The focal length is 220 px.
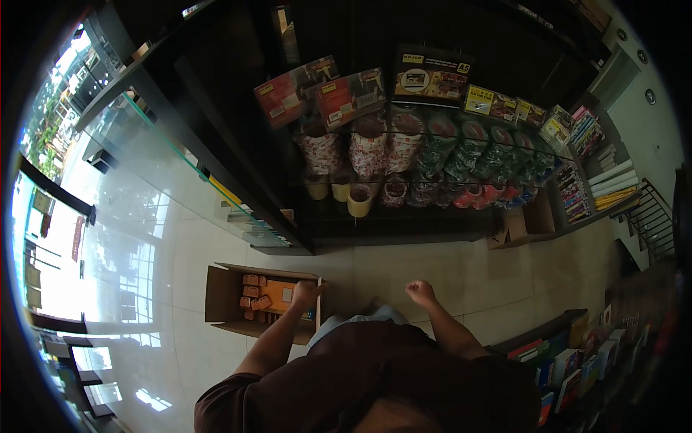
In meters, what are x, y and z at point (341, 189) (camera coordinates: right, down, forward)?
(-0.043, -0.120, 0.880)

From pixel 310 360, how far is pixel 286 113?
53.2 centimetres

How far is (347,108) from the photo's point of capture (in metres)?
0.496

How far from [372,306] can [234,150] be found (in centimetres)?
132.8

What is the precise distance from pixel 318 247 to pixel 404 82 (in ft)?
3.683

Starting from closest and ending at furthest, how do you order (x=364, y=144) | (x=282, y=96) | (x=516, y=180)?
(x=282, y=96), (x=364, y=144), (x=516, y=180)

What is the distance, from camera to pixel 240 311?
123.9 centimetres

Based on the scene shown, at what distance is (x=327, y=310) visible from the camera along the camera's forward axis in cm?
142.5

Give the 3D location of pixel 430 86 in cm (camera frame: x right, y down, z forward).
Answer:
(22.4, -37.9, 51.8)

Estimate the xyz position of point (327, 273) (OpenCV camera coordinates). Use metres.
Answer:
(-0.175, 0.374, 1.488)

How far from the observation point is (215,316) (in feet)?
3.180

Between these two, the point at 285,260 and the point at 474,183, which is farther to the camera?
the point at 285,260

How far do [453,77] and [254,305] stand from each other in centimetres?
148.5

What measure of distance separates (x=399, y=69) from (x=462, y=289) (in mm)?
1385

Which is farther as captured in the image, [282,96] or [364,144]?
[364,144]

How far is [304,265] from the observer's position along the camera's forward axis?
1475mm

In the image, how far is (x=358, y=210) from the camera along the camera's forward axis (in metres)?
0.894

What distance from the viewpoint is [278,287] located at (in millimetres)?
1275

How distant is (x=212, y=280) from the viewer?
97.8cm

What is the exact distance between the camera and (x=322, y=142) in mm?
558

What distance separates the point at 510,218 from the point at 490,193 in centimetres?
53.6

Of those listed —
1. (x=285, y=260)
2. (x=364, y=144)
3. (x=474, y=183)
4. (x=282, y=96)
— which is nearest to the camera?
(x=282, y=96)
